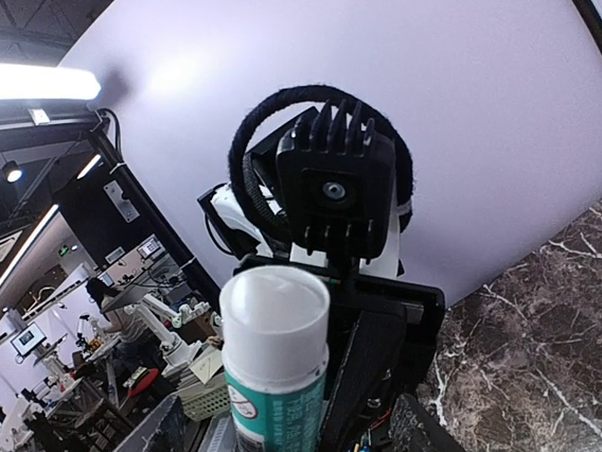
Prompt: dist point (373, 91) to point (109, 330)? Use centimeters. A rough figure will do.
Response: 352 centimeters

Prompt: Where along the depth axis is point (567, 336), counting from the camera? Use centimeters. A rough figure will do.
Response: 40 centimeters from the camera.

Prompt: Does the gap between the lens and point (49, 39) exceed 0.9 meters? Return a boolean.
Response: true

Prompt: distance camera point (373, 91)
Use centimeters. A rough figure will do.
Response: It's 62 centimeters away.

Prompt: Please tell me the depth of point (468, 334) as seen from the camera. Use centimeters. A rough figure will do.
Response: It's 56 centimeters away.

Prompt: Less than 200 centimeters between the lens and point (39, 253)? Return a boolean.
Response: false

